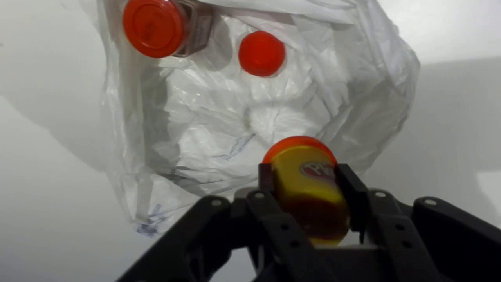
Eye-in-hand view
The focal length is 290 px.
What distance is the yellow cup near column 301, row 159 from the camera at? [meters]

0.161 m

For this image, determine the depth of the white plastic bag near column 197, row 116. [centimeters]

33.5 cm

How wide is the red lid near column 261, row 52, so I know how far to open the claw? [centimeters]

4.3 cm

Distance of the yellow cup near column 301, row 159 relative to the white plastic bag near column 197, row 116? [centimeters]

20.1 cm

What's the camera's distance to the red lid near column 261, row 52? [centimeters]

26.3 cm

